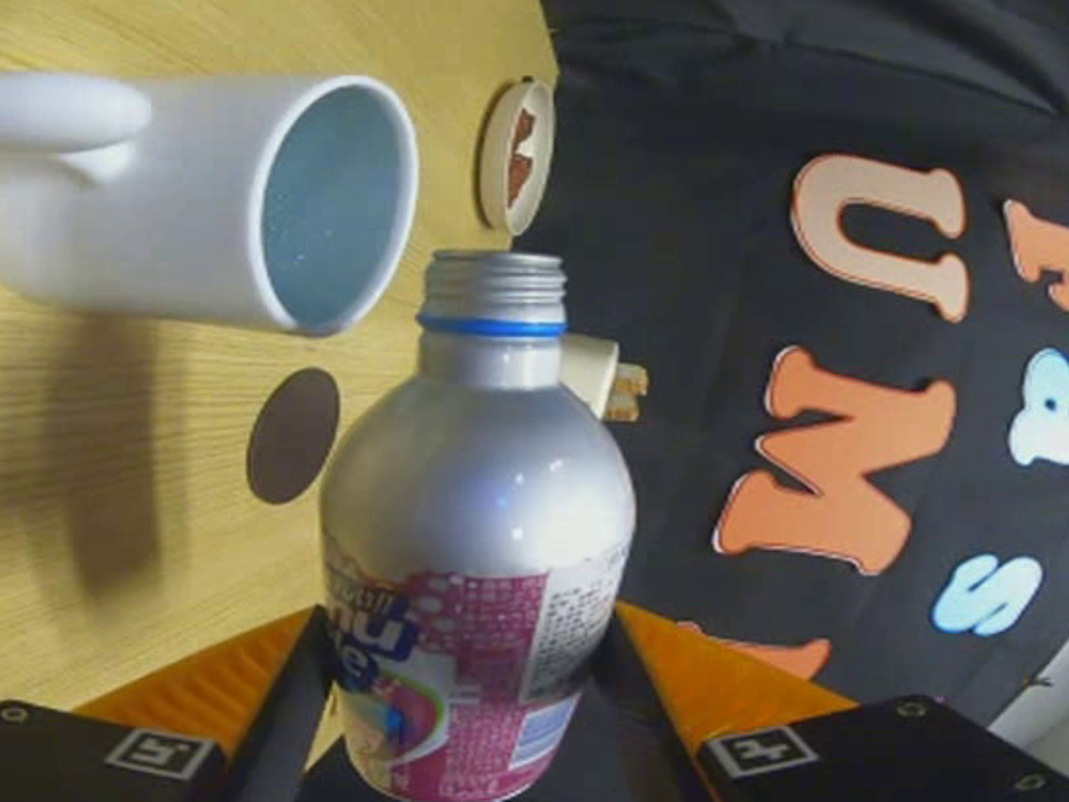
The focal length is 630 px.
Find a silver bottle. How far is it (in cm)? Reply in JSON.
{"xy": [479, 506], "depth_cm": 10.5}
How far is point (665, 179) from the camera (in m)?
0.707
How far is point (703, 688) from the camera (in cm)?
9.8
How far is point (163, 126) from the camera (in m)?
0.104
